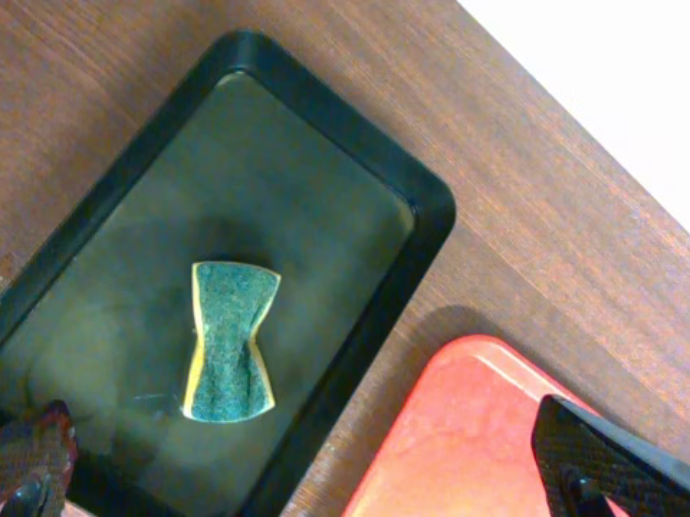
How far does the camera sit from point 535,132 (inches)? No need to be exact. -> 16 in.
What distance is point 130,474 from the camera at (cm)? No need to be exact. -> 27 cm.
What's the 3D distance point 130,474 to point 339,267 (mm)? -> 184 mm.
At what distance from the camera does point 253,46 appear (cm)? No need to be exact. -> 29 cm.
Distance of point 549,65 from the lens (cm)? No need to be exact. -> 39 cm.
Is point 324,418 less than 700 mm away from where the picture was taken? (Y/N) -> Y.
